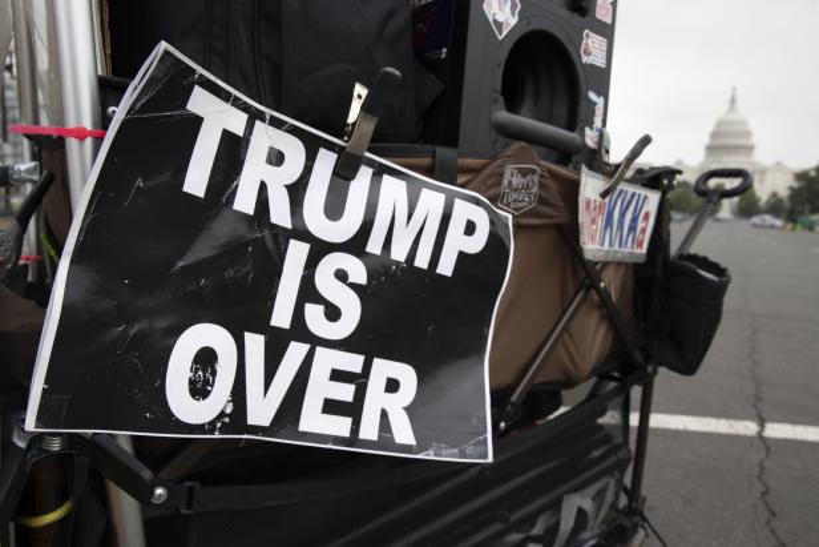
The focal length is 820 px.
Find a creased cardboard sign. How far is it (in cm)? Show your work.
Pixel: (266, 288)
Edge pixels: (71, 236), (489, 340)
Span in pixels = √((489 - 71)² + (340 - 236)²) = 431 px
Actual span ≈ 56.8 cm
Distance = focal length · actual span / span in pixels = 820 · 56.8 / 431 = 108.1 cm
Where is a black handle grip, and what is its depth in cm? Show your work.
Pixel: (536, 132)
Edge pixels: (492, 119), (581, 147)
Span in pixels = √((581 - 492)² + (147 - 119)²) = 93 px
Actual span ≈ 16.7 cm
Distance = focal length · actual span / span in pixels = 820 · 16.7 / 93 = 147.2 cm
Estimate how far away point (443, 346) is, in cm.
127.8
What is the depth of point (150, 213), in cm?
100.6
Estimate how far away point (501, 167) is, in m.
1.356
